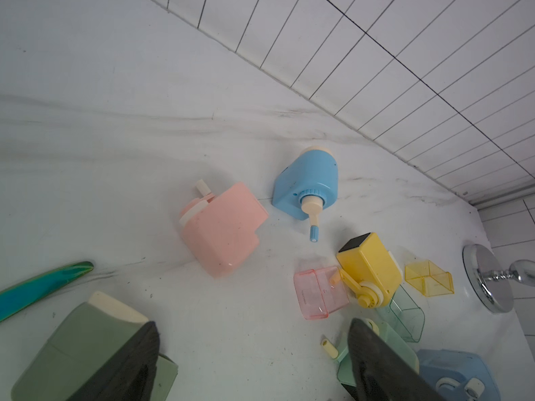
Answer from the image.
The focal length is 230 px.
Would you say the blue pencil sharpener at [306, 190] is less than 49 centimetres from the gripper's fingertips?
Yes

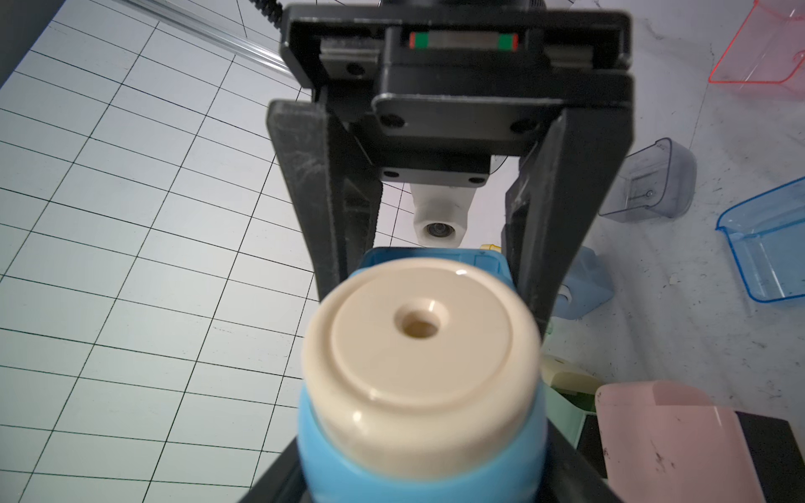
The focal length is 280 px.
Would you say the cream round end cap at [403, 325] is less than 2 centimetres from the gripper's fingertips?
No

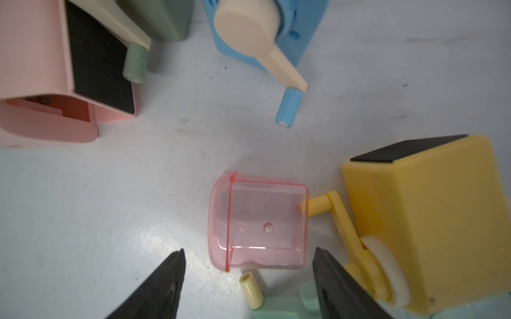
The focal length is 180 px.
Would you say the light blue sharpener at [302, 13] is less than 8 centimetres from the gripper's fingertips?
No

